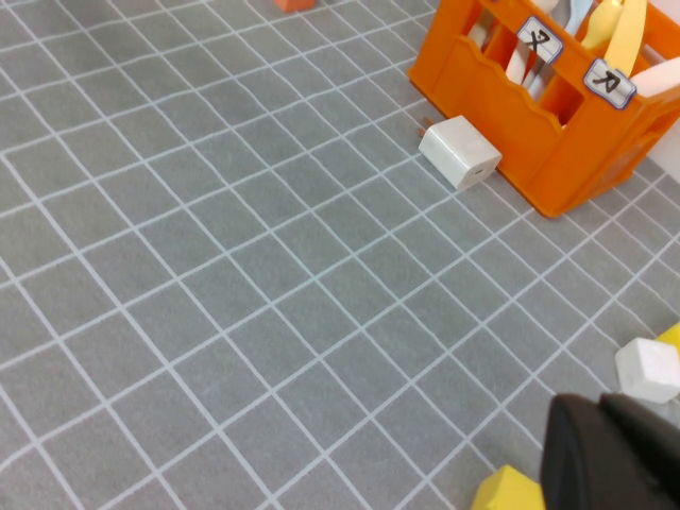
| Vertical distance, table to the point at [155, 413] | 0.0cm |
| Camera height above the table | 35.0cm |
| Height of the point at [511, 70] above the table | 6.8cm |
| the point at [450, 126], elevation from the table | 2.4cm |
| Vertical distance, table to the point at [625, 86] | 12.7cm |
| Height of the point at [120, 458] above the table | 0.0cm |
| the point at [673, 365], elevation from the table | 2.9cm |
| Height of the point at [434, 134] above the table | 2.2cm |
